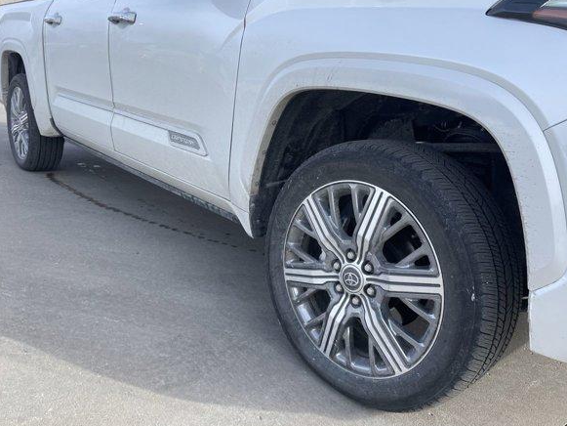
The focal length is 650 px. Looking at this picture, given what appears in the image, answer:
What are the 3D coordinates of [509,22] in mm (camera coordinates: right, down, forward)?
(634, -532, 1837)

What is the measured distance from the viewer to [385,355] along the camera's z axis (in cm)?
235

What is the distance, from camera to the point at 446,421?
95.5 inches

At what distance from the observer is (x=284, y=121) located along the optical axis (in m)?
2.67

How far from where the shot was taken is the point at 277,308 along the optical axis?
2736 mm

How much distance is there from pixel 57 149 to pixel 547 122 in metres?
4.63

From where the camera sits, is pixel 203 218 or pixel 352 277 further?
pixel 203 218

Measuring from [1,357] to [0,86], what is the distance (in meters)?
3.86

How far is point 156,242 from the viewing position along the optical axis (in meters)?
4.11

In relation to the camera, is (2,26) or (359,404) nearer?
(359,404)

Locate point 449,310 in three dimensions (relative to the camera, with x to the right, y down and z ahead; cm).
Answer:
(54, 31, 212)

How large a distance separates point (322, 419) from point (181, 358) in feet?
2.22

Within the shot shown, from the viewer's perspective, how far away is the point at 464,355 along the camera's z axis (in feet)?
6.91

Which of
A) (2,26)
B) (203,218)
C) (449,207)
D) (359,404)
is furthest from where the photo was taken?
(2,26)

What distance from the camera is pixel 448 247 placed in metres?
2.09

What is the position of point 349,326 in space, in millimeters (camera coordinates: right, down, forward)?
(252, 432, 2484)

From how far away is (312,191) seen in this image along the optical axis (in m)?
2.51

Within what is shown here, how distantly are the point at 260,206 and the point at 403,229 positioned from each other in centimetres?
76

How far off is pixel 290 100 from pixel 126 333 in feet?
4.13

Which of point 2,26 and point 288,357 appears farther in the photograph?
point 2,26

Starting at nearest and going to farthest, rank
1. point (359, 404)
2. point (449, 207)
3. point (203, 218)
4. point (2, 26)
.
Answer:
point (449, 207) → point (359, 404) → point (203, 218) → point (2, 26)

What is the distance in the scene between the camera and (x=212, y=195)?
3.16 m

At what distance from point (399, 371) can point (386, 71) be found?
1.04 metres
